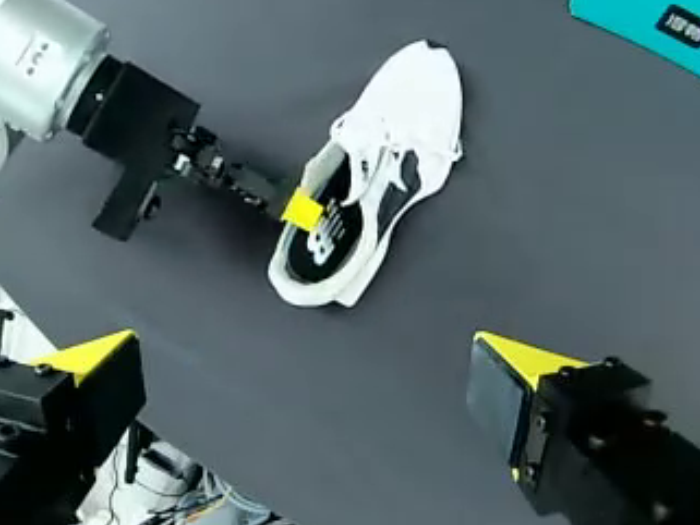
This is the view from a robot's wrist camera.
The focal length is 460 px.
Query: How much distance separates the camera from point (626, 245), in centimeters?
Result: 41.9cm
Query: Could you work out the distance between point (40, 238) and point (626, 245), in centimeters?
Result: 80.6cm
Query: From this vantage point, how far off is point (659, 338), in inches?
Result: 16.3in
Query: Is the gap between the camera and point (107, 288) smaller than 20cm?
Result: no
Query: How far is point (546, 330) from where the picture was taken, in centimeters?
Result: 44.4cm
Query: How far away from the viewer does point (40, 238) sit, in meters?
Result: 0.613m
